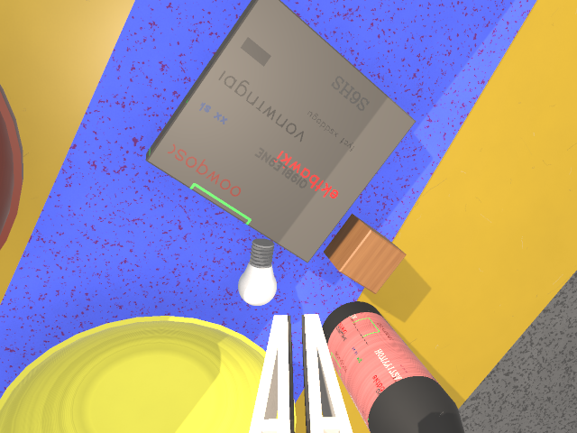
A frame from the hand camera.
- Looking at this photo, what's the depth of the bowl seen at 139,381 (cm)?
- It's roughly 30.7 centimeters from the lens.
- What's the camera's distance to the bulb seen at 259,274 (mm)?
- Around 286 millimeters.
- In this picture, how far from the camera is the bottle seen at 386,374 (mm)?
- The depth is 264 millimeters.
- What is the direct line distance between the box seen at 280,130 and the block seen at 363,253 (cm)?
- Close to 8.8 centimeters.
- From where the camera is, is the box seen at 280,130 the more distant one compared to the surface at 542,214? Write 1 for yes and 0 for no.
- 0
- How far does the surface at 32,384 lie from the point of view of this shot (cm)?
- It's about 26.7 centimeters away.
